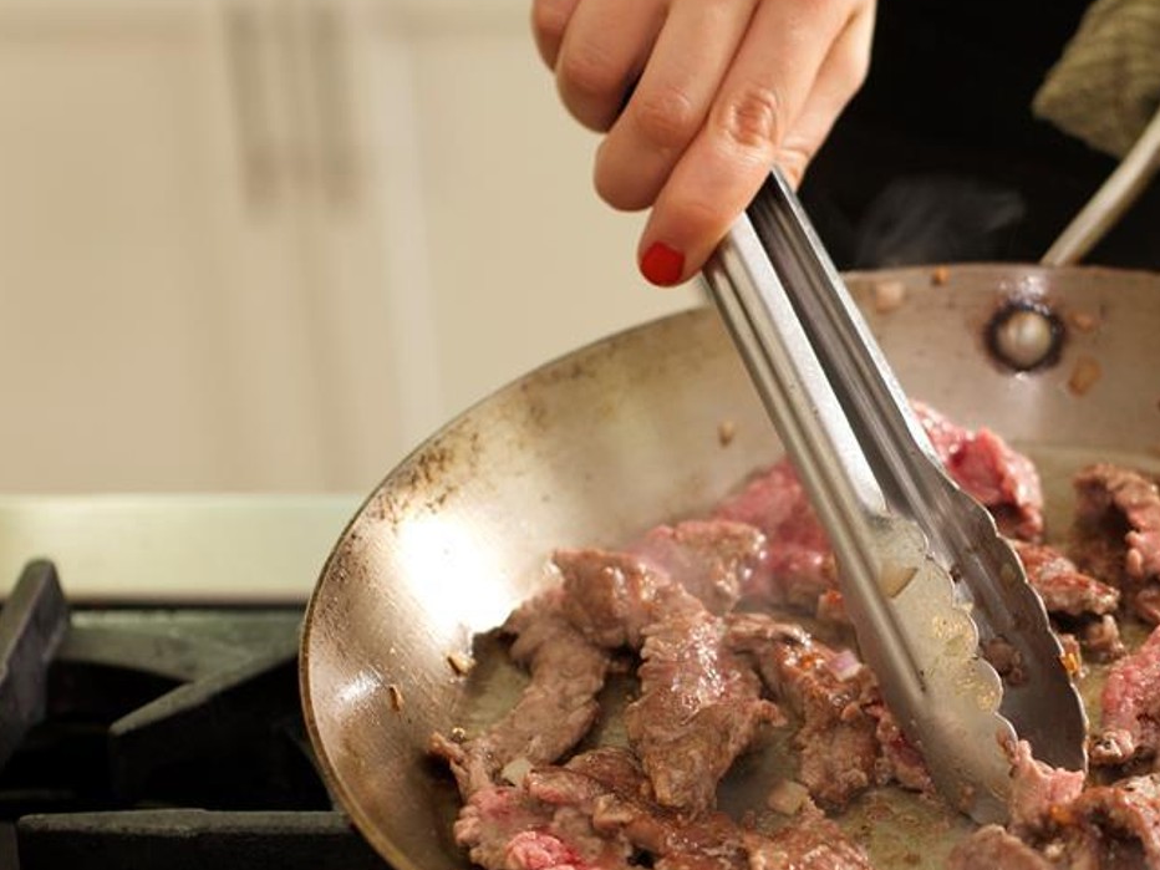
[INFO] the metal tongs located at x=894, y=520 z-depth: 65.8 centimeters
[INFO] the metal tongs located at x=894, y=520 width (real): 3.4 centimeters
